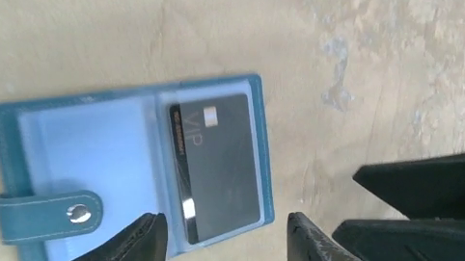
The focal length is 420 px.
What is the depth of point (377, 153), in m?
0.36
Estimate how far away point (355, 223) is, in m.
0.20
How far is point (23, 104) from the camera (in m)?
0.19
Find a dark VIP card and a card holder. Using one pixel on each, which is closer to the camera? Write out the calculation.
Dark VIP card: pixel (216, 172), depth ~ 25.5 cm
Card holder: pixel (112, 155), depth ~ 21.5 cm
Compare the depths: 21.5 < 25.5
Closer to the camera: card holder
